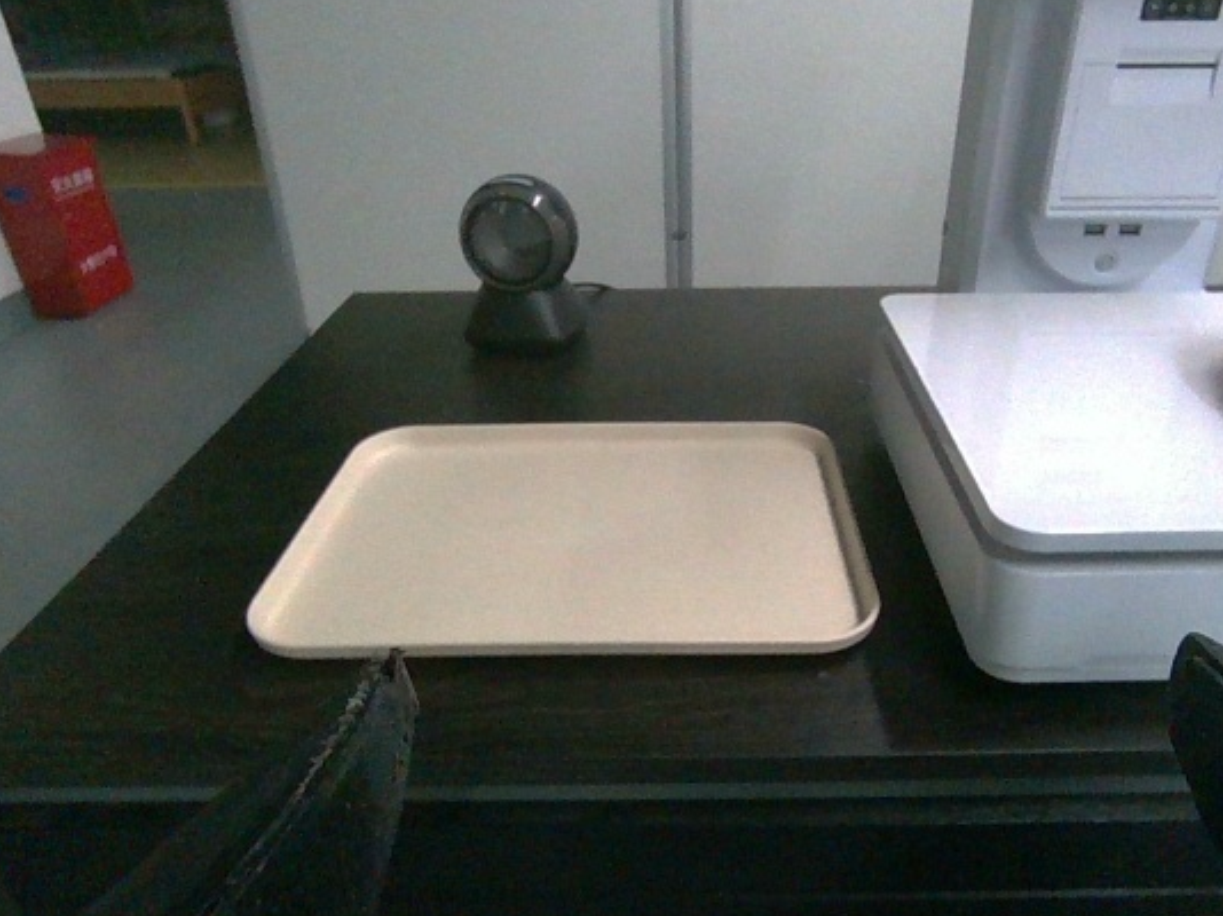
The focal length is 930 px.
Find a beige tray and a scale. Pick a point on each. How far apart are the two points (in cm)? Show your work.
Beige tray: pixel (456, 537), depth ~ 51.3 cm
Scale: pixel (1091, 99), depth ~ 56.9 cm
Gap in the image plane ~ 46.3 cm
Depth gap = 56.9 - 51.3 = 5.6 cm
Total distance = sqrt(gap in the image plane**2 + depth gap**2) = sqrt(46.3**2 + 5.6**2) = 46.6 cm
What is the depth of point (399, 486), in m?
0.56
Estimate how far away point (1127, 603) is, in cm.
36.7
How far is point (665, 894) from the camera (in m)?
0.40
